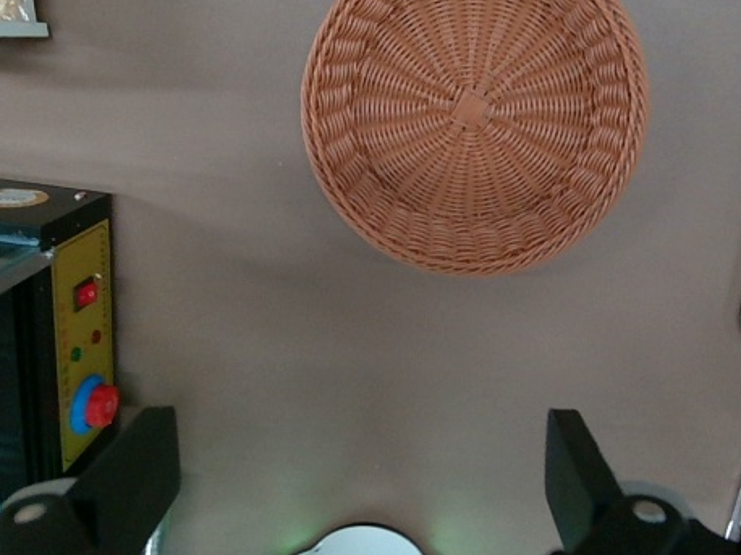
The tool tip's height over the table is 454 millimetres.
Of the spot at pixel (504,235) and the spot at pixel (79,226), the spot at pixel (79,226) is higher.
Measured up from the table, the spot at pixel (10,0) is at 33 millimetres.
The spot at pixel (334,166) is 46 millimetres above the table.
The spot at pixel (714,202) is 0 millimetres above the table.
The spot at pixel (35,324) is 128 millimetres above the table.
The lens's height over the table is 596 millimetres.
